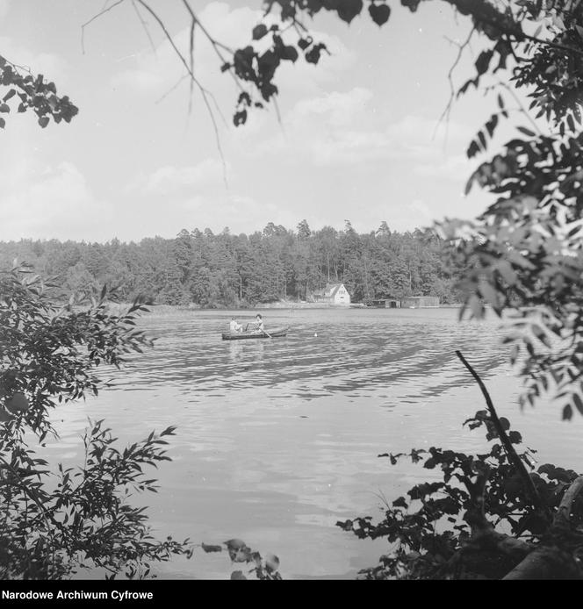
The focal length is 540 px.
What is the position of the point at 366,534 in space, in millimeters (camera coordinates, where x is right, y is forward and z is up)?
(562, 4027, -1726)

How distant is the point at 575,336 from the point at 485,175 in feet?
2.21

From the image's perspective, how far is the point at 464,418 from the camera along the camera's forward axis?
47.6ft

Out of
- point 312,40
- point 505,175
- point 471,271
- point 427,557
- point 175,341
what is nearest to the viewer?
point 471,271

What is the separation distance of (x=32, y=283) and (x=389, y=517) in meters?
3.78

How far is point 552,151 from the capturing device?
2.07m

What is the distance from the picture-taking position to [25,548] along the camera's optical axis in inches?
181

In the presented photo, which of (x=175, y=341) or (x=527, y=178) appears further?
(x=175, y=341)

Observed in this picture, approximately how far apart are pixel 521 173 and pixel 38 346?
428cm

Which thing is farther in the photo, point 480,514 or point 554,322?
point 480,514

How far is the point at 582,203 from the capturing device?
2.02 m

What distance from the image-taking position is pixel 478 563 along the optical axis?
3371 millimetres

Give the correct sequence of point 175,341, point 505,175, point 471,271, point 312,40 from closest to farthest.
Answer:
point 471,271 → point 505,175 → point 312,40 → point 175,341

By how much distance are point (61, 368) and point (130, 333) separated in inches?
29.1

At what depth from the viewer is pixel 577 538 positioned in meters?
3.04

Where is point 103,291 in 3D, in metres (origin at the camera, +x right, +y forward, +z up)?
(-1.66, 4.73, 0.11)

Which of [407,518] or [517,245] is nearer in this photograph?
[517,245]

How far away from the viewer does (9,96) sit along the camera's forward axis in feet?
15.6

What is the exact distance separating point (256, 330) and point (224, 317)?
39991 mm

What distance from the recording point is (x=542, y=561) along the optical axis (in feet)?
9.50

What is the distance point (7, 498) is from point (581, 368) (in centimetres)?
459

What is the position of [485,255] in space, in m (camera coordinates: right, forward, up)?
(0.63, 1.74, 0.16)

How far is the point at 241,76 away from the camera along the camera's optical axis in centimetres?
260
